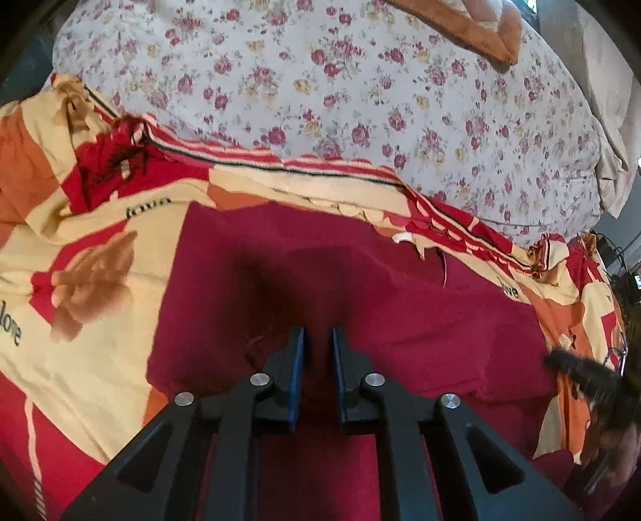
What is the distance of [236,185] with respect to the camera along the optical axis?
26.2 centimetres

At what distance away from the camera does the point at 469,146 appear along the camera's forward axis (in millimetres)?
307

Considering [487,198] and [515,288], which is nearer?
[515,288]

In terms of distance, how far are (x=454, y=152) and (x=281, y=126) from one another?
25.8cm

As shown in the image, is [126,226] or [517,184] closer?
[126,226]

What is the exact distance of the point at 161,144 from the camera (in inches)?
9.31

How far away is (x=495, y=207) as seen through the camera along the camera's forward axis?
14.00 inches

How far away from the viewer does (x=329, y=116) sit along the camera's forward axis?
0.907 ft

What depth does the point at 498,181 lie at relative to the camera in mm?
336

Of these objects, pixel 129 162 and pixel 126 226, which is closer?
pixel 126 226

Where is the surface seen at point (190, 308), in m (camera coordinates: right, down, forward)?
(-0.078, 0.024, 0.132)

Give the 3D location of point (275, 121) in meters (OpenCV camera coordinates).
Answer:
(-0.058, -0.189, 0.273)

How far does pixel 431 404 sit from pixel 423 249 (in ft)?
0.780

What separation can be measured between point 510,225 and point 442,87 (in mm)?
291

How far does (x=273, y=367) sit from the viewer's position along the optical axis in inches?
3.35

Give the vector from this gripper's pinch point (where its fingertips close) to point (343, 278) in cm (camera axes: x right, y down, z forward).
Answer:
(1.3, -2.9, 0.6)

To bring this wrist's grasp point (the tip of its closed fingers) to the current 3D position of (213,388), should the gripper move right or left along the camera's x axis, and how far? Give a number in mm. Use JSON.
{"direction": "left", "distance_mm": 57}

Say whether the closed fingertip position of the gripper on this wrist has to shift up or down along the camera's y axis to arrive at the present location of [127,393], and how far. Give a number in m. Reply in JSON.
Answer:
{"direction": "down", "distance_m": 0.043}

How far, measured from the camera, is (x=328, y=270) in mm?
139

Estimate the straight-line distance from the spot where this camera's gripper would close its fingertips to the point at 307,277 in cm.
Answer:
3.1

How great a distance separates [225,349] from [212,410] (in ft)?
0.213

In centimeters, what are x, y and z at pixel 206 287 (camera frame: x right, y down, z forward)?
(-7.1, 1.2, 14.1)

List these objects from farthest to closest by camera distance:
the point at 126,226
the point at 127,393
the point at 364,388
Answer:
the point at 126,226 → the point at 127,393 → the point at 364,388

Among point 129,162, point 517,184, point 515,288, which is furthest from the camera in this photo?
point 517,184

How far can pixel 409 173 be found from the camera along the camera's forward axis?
0.320 metres

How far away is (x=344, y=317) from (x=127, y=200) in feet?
0.870

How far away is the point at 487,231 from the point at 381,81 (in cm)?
29.7
